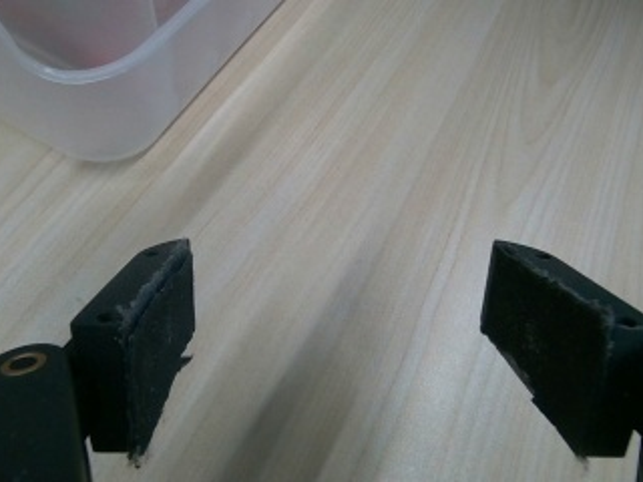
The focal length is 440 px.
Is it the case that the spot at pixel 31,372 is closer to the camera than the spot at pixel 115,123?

yes

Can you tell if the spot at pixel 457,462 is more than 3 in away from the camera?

yes

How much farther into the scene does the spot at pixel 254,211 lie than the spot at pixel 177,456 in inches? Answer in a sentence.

Relative to the camera, the spot at pixel 254,211 is deeper than the spot at pixel 177,456 by 1.4 in.

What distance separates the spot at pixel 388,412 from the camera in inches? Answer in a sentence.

Relative to the camera, the spot at pixel 388,412 sits at a depth of 5.4 in.

